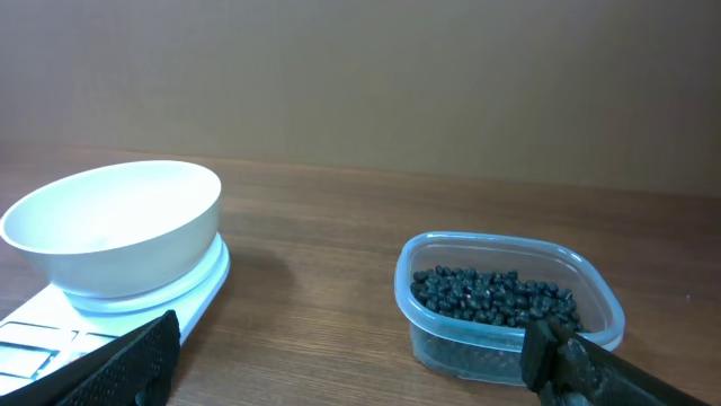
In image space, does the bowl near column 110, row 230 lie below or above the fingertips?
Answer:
above
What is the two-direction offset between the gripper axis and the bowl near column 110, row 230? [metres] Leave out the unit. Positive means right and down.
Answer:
-0.257, 0.112
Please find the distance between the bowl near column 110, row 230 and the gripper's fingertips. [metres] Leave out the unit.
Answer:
0.379
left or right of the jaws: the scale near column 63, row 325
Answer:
left
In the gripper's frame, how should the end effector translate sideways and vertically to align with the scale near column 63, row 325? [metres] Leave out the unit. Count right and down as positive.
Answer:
-0.239, 0.141
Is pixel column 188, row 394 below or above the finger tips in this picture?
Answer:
below
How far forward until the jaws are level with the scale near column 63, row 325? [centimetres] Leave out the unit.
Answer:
15.2
